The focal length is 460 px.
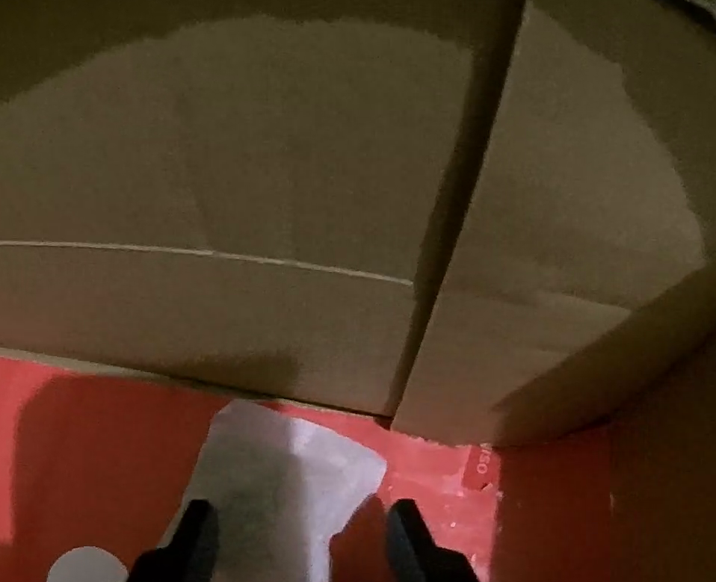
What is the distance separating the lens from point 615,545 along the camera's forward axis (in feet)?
0.314

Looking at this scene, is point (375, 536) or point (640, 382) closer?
point (640, 382)

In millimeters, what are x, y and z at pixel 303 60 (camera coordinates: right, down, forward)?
(-6, -33, 59)

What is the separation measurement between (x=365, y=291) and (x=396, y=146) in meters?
0.036

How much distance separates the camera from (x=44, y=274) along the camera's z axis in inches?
4.12

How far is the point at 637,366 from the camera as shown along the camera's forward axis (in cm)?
9.7

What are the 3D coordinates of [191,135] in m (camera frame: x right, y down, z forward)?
(-0.026, -0.027, 0.070)

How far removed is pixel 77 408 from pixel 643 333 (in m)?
0.172

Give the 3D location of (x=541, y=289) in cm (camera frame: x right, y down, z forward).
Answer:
(3.6, -0.2, 8.6)

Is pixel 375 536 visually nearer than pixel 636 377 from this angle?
No

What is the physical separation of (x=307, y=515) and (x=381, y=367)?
4.7 centimetres

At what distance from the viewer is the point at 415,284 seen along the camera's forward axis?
3.64 inches

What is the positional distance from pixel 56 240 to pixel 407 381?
97 mm

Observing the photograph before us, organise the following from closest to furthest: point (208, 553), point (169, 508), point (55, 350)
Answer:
point (208, 553) < point (169, 508) < point (55, 350)

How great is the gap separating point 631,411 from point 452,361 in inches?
2.20

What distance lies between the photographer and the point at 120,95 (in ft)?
0.208

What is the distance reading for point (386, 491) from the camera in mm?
130

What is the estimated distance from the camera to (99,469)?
12.4 cm

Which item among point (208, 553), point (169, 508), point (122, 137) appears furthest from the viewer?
point (169, 508)

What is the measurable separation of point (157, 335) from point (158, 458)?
1.64 inches

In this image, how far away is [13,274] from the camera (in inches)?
4.14

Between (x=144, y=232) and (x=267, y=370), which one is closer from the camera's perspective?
(x=144, y=232)

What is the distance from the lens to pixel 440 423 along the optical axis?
134mm
